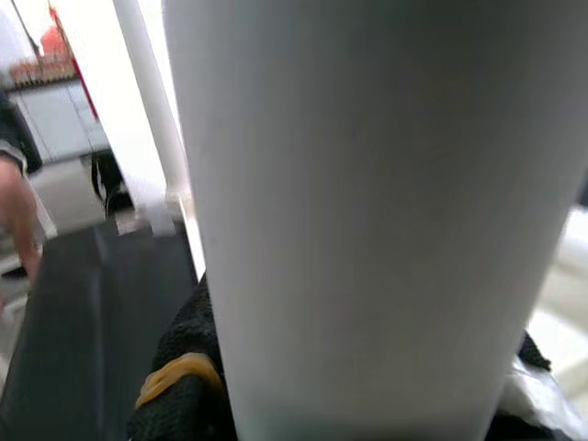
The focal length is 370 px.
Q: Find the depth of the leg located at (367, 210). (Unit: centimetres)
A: 4.3 cm.
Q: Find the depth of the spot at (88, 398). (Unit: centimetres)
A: 26.1 cm.
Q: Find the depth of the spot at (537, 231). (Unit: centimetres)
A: 4.7 cm.
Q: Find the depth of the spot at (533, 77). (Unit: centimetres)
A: 3.7 cm.
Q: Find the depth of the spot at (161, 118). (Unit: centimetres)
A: 45.5 cm.
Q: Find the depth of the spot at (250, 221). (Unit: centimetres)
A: 4.9 cm.
